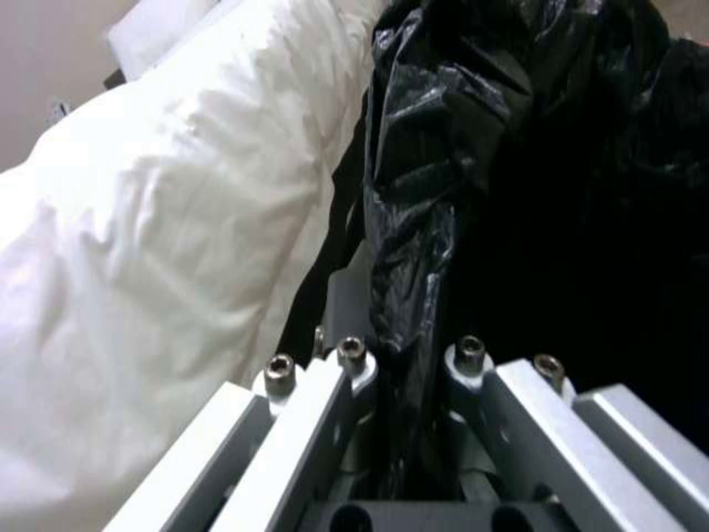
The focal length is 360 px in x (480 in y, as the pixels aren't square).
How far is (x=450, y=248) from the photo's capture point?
0.108 meters

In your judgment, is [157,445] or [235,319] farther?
[235,319]

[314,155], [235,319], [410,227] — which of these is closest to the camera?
[410,227]

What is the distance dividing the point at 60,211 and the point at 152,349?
0.106 m

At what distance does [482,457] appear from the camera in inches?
3.90

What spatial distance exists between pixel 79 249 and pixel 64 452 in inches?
4.38

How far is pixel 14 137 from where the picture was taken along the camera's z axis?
6.642 ft

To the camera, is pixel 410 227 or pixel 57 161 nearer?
pixel 410 227

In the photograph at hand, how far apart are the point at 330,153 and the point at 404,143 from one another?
0.545 meters

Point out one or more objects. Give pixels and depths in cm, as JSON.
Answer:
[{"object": "crinkly black bag", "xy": [443, 170], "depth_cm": 11.3}]

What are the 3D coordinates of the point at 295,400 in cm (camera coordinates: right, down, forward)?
(-1.4, 2.4, 8.5)

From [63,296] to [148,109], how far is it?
6.86 inches

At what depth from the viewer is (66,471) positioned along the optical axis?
230mm

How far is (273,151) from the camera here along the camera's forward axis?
463mm

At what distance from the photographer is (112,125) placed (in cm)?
34.2

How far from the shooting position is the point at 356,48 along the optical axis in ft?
2.645

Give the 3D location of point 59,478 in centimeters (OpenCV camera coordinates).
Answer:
(-18.8, 10.2, 22.7)

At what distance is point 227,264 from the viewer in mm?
379
